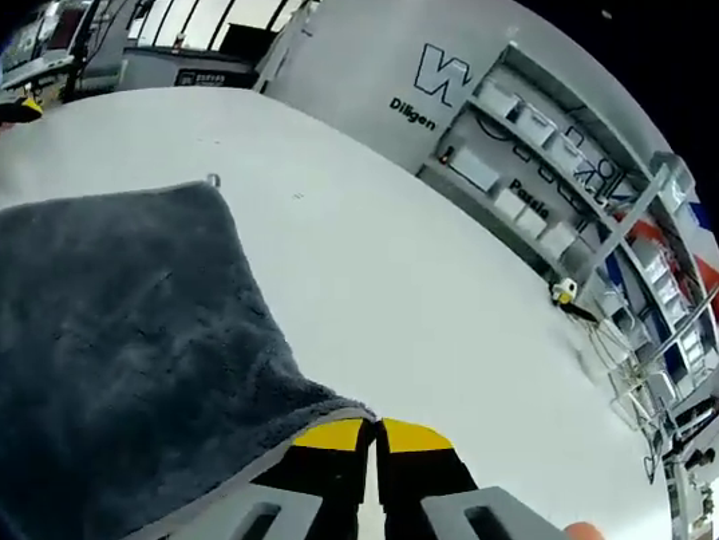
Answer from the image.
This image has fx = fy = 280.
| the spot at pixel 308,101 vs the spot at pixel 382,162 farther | The spot at pixel 308,101 |
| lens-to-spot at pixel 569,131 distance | 177.2 cm |
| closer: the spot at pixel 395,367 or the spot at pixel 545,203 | The spot at pixel 395,367 |
